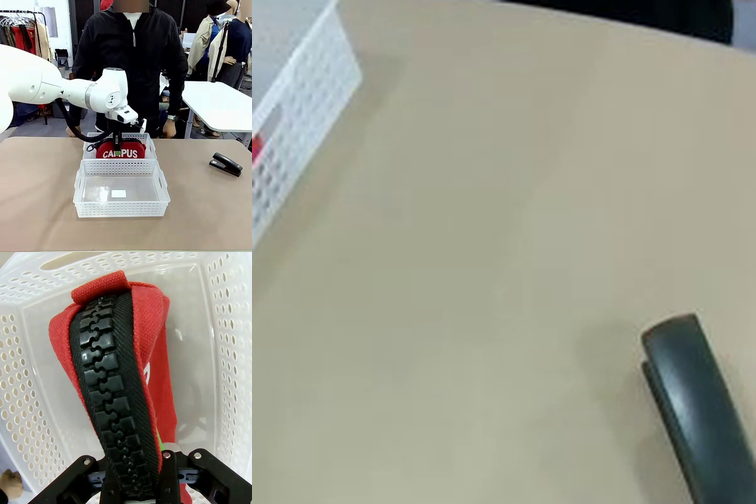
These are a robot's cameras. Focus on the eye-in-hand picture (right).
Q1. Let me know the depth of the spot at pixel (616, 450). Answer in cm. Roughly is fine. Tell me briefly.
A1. From where the picture was taken, the spot at pixel (616, 450) is about 44 centimetres away.

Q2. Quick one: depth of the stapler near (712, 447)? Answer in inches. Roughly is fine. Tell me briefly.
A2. Relative to the camera, the stapler near (712, 447) sits at a depth of 15 inches.

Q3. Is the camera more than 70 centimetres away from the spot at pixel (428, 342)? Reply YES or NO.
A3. NO

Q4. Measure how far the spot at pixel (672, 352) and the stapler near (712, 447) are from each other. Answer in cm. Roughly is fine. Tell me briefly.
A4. The distance from the spot at pixel (672, 352) to the stapler near (712, 447) is 5 centimetres.

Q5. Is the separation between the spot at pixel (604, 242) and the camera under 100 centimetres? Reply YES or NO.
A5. YES

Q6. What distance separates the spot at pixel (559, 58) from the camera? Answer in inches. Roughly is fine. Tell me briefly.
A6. The camera sees the spot at pixel (559, 58) at a depth of 23 inches.

